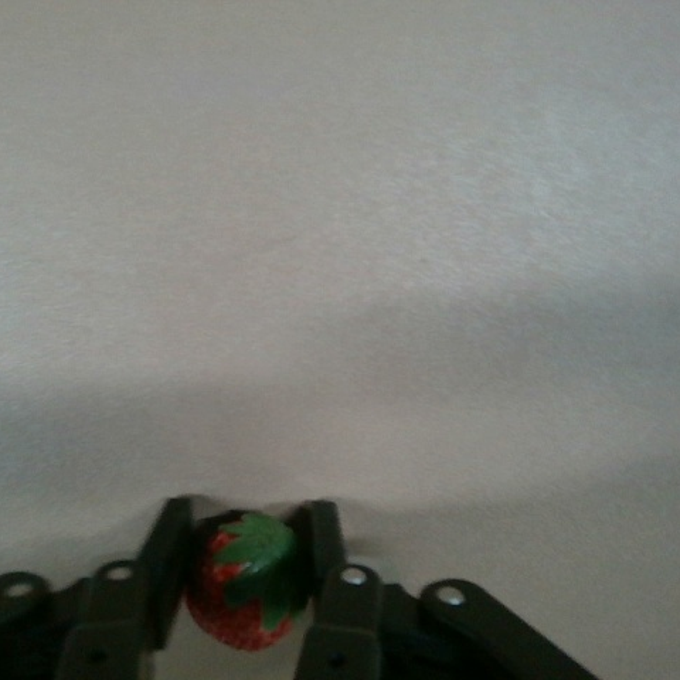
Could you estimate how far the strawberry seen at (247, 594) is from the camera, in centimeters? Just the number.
13.2
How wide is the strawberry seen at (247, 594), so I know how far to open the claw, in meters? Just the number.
0.029
